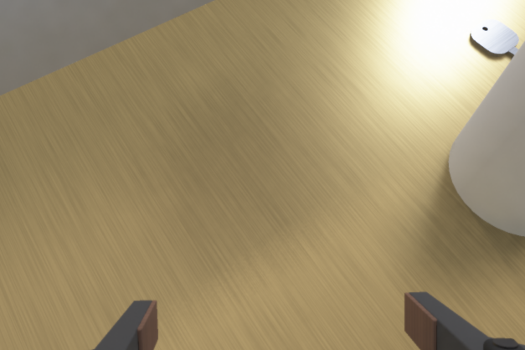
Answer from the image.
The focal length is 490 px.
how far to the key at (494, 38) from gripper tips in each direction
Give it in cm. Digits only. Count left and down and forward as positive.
[-14.8, -11.3, 17.5]
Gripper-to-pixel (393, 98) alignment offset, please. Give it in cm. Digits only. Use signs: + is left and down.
[-7.8, -7.3]
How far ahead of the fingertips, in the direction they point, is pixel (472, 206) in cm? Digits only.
11.1
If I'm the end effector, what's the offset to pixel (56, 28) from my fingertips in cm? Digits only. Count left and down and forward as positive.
[16.7, -14.1, 28.7]
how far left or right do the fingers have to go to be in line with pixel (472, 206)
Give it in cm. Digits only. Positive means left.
-10.7
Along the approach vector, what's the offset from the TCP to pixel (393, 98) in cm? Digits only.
15.3
